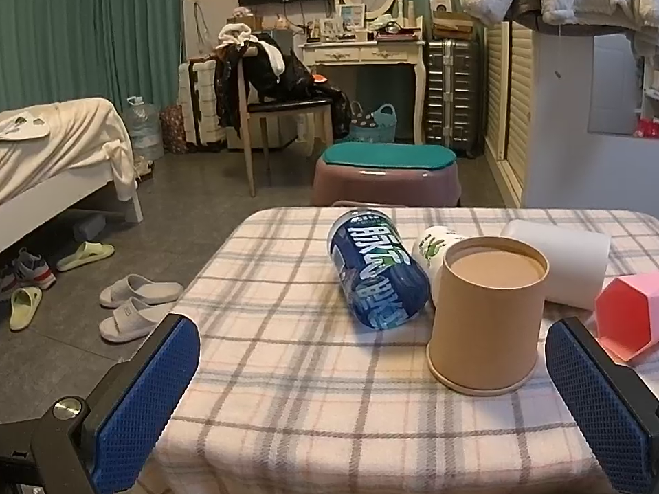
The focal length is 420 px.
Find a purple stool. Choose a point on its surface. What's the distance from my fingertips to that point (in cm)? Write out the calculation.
Where the fingertips would meet: at (370, 309), depth ≈ 13.1 cm
Purple stool: at (387, 176), depth ≈ 89.6 cm
Ahead = object depth - fingertip depth = 89.6 - 13.1 = 76.5 cm
Right of the fingertips ≈ 3.4 cm
Down from the fingertips ≈ -8.3 cm
Straight-line distance = √(ahead² + right² + down²) = √(76.5² + 3.4² + (-8.3)²) = 77.0 cm
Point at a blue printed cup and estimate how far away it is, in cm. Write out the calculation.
Location: (379, 278)
Edge pixels: (340, 289), (406, 249)
Span in the image = √((406 - 340)² + (289 - 249)²) = 77 px
Physical span ≈ 6.3 cm
Distance from the camera = focal length × physical span / span in the image = 420 × 6.3 / 77 = 34.4 cm
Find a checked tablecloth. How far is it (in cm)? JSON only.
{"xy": [317, 388], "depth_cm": 28.3}
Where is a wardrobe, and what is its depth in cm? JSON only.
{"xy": [585, 113], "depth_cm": 124.8}
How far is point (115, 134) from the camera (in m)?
1.54
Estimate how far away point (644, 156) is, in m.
1.27
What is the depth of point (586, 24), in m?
1.06
